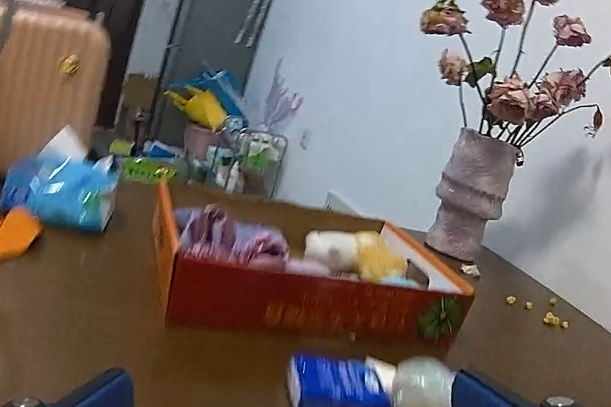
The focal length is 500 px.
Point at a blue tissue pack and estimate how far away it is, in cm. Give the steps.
Pixel: (327, 390)
Opposite edges: (288, 386), (387, 392)
Apparent size = sqrt((387 - 288)^2 + (392 - 386)^2) = 99 px
Real size: about 7.7 cm
Depth = focal length * real size / apparent size = 500 * 7.7 / 99 = 38.9 cm
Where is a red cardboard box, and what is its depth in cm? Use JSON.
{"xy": [201, 293], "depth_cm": 42.2}
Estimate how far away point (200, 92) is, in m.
2.864
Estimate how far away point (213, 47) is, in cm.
303.4
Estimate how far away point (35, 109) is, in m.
0.580
